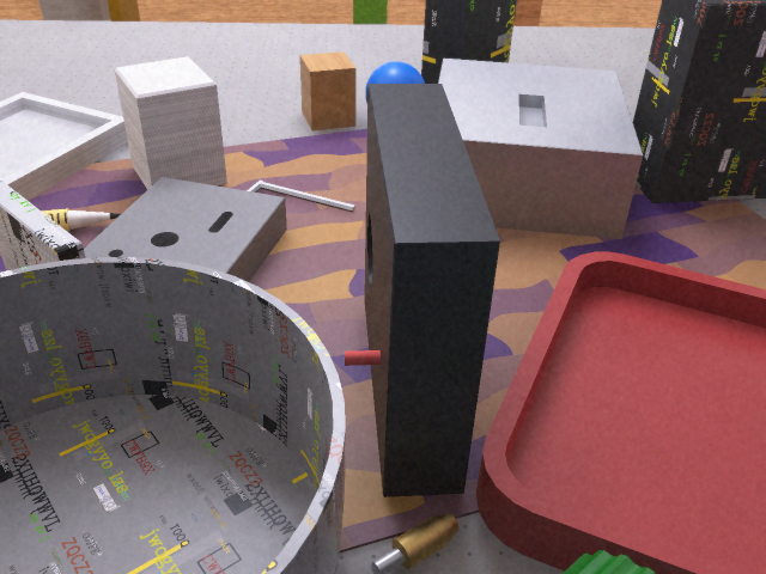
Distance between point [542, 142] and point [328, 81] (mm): 177 millimetres
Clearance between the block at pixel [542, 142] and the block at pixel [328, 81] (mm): 58 millimetres
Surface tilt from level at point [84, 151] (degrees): 89°
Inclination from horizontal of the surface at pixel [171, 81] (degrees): 0°
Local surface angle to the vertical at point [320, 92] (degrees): 0°
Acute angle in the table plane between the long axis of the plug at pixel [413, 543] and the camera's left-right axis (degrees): 36°
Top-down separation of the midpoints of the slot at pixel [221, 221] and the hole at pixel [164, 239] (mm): 30 millimetres
